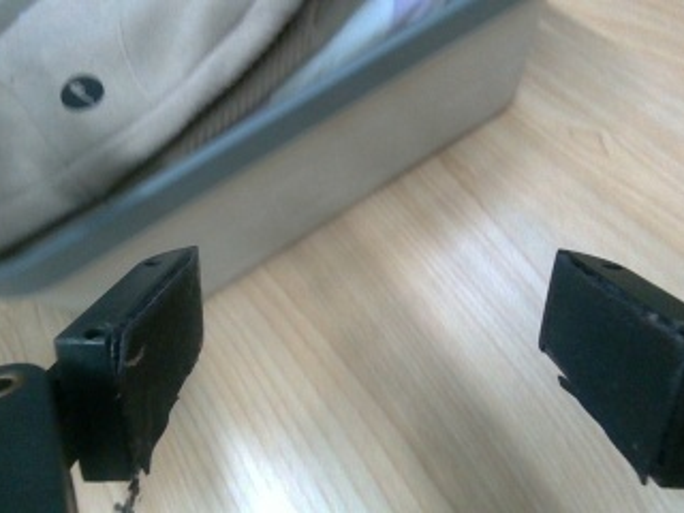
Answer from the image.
How far is the beige folded cloth @ (x=131, y=73) from me, looking through this camera?
19.1 cm
How far off is point (x=420, y=169) from whoever took this picture?
23.4 cm
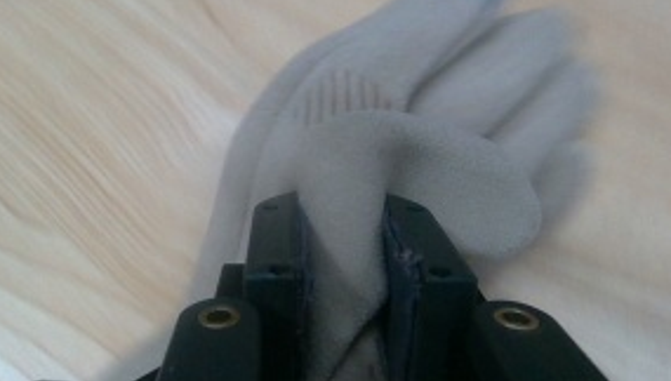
How far is the plain beige glove @ (x=401, y=170) from me, looking through this camera?
11.0 cm
How far off is point (x=71, y=288) from whoever took this picture?
13.1 cm
